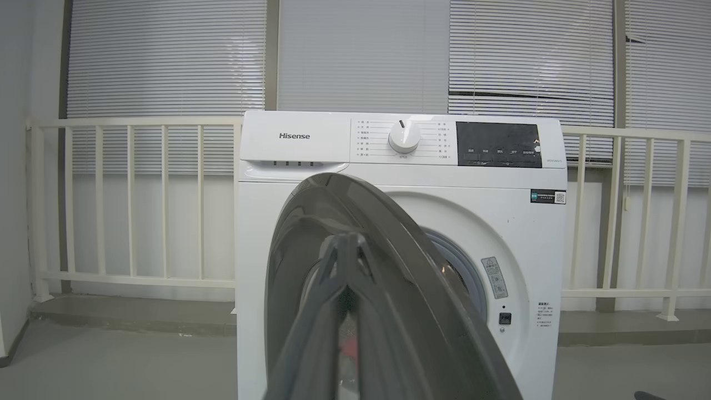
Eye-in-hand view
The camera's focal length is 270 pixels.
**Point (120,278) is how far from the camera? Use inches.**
Approx. 46 in

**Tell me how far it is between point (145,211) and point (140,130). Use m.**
Approx. 0.35 m

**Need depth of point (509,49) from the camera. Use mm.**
Approx. 1128 mm

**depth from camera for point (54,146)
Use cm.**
Approx. 114 cm

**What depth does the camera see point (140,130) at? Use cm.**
Approx. 113 cm

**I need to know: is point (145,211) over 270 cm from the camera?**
Nope

